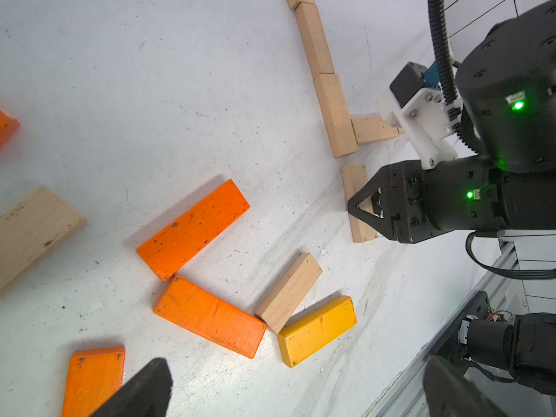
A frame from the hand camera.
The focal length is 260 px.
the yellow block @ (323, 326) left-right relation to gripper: right
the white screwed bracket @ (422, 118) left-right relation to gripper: right
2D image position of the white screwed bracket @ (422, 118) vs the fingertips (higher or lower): higher
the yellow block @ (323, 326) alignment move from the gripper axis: right by 0.04 m / down by 0.12 m
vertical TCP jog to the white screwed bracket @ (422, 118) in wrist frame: up by 0.06 m
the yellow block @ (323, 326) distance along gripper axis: 0.13 m
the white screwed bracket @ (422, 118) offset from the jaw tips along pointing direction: 0.19 m
